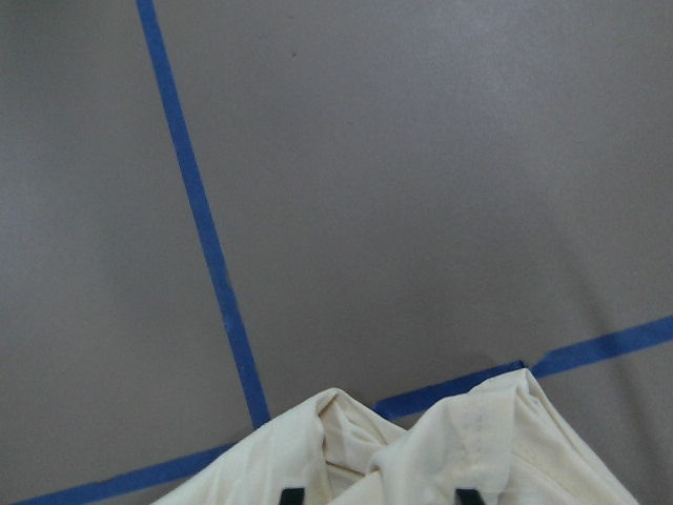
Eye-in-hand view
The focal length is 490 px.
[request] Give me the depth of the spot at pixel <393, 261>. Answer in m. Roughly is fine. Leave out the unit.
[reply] 0.23
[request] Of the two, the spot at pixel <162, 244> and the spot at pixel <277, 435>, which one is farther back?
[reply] spot at pixel <162, 244>
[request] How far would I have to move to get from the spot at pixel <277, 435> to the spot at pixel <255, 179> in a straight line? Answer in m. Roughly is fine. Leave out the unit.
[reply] 0.13
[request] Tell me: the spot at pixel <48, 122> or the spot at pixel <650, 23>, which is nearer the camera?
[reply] spot at pixel <650, 23>
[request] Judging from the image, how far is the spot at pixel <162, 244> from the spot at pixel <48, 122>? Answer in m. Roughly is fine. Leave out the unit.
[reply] 0.11
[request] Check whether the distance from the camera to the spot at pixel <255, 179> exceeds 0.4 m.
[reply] no
